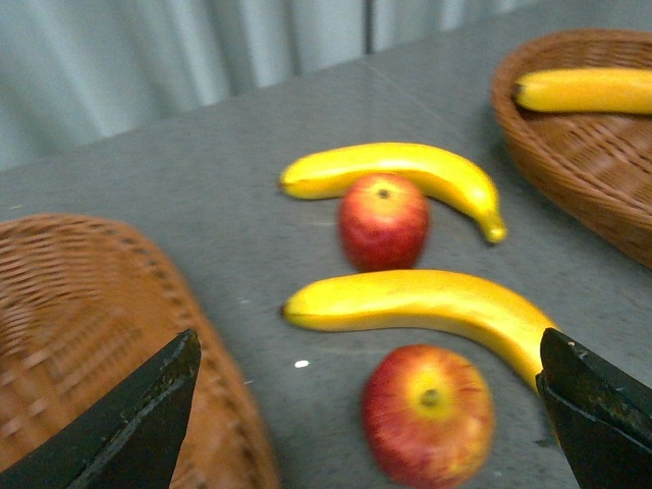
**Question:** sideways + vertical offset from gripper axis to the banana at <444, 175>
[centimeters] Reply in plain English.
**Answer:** The sideways and vertical offset from the gripper's axis to the banana at <444, 175> is 8.8 centimeters to the right and 4.2 centimeters down.

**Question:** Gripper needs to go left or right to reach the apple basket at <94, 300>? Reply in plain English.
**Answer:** For alignment with the apple basket at <94, 300>, the direction of travel is left.

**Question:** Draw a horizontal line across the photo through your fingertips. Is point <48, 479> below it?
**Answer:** Yes.

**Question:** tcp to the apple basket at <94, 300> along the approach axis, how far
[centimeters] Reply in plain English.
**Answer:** The forward distance from the fingertips along the approach axis to the apple basket at <94, 300> is 16.0 centimeters.

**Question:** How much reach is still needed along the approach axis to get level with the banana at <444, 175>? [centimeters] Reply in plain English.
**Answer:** The banana at <444, 175> lies ahead of the gripper tips, along the gripper axis, by 23.6 centimeters.

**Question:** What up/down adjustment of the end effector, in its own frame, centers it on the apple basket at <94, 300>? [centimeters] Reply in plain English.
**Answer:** The TCP, moving up or down in the end effector's frame to center on the apple basket at <94, 300>, needs to go 10.9 centimeters down.

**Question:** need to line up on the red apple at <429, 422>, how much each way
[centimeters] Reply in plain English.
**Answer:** To center the red apple at <429, 422> on the tool axis, the gripper moves 4.0 centimeters to the right and 9.5 centimeters down.

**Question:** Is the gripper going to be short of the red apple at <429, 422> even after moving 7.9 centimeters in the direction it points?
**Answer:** No.

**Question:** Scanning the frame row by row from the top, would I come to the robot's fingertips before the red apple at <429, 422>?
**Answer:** Yes.

